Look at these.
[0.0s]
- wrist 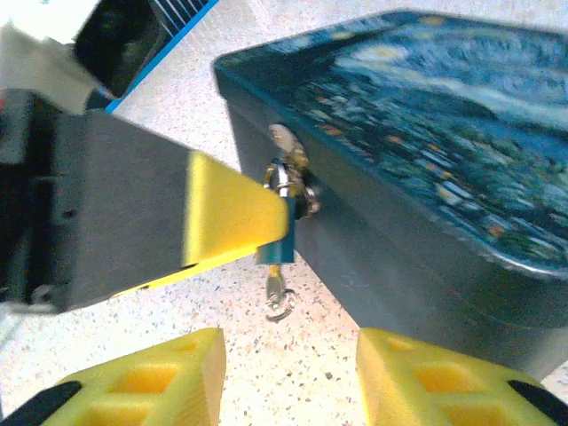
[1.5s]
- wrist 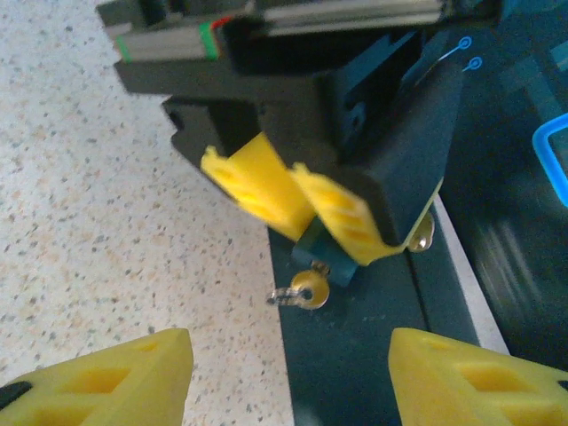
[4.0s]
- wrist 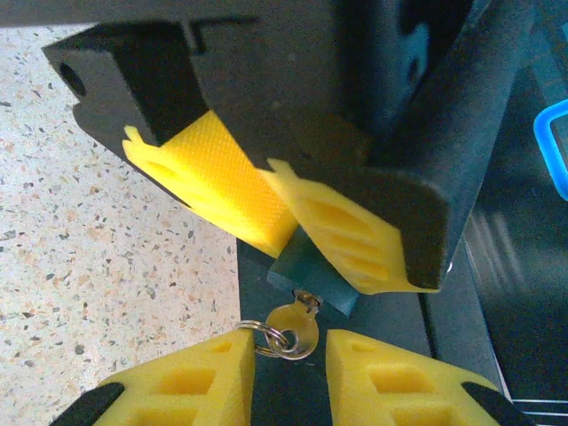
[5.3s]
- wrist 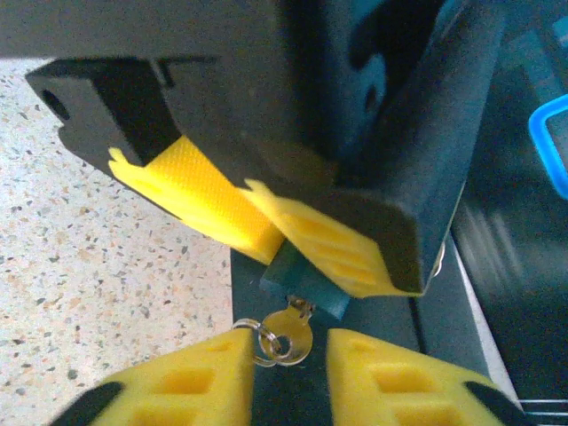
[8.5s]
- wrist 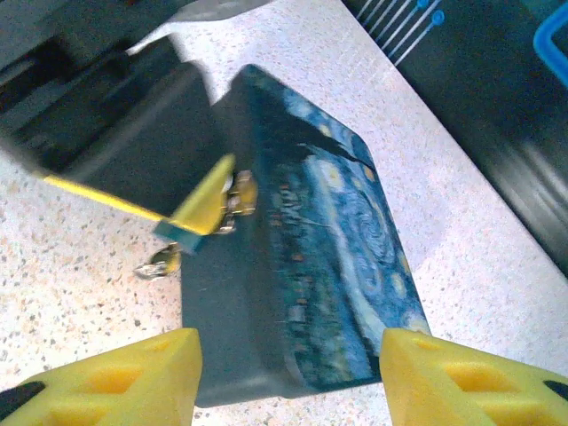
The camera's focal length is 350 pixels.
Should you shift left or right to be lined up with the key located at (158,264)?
Left
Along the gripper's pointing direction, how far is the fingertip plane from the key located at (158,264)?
6.1 centimetres
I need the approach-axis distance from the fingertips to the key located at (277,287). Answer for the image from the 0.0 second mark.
3.5 centimetres
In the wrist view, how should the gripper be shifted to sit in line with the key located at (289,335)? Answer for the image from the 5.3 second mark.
0.0 centimetres left / 0.6 centimetres up
